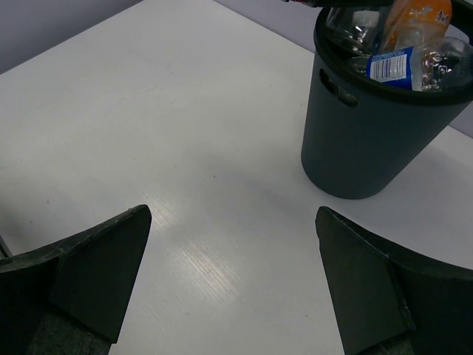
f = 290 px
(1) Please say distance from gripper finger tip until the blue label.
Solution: 23.8 centimetres
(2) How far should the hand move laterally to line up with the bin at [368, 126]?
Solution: right by 14.0 centimetres
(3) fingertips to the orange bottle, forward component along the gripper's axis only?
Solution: 24.5 centimetres
